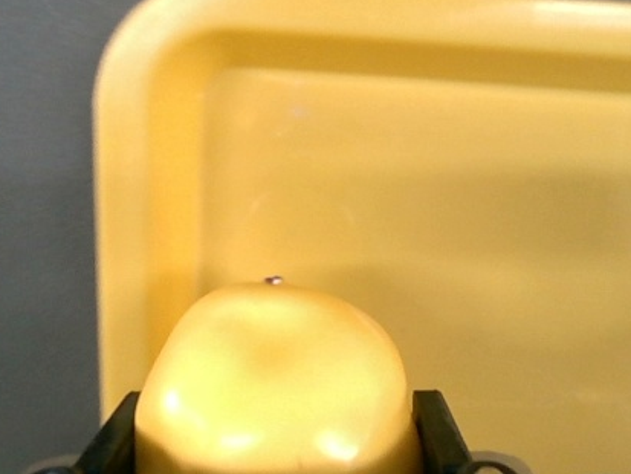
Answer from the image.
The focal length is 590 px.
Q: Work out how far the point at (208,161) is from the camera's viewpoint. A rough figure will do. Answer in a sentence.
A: The camera is separated from the point at (208,161) by 19 centimeters.
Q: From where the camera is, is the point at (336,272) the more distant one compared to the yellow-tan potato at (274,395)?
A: Yes.
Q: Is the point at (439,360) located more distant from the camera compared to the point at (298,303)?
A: Yes.
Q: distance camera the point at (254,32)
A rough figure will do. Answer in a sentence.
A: The estimated depth of the point at (254,32) from the camera is 17 centimeters.
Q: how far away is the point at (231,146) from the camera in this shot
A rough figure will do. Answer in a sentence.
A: The range from the camera to the point at (231,146) is 19 centimeters.
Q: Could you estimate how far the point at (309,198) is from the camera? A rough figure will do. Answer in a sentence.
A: Looking through the camera, the point at (309,198) is about 20 centimeters away.
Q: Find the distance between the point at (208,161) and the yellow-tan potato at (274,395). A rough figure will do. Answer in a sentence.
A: The direct distance between the point at (208,161) and the yellow-tan potato at (274,395) works out to 9 centimeters.
